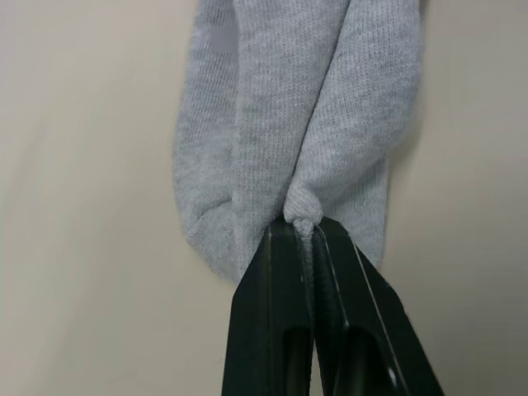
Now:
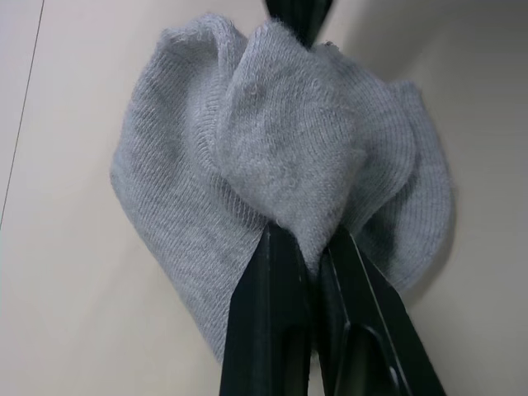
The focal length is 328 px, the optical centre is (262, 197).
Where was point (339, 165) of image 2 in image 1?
moved
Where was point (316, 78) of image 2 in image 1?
moved
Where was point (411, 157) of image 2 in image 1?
moved
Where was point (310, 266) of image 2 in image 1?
moved
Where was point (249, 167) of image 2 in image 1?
moved
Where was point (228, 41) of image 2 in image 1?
out of view
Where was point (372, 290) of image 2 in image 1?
on the gripper
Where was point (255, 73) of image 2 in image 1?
moved
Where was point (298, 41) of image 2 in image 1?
out of view
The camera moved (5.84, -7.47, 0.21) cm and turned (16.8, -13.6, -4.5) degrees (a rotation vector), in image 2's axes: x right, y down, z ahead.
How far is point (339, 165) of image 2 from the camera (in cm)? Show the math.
Match in image 1: it moved, so can't triangulate
Estimated depth ~ 7.5 cm
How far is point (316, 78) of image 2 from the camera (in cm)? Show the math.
Match in image 1: it moved, so can't triangulate
Estimated depth ~ 7.8 cm
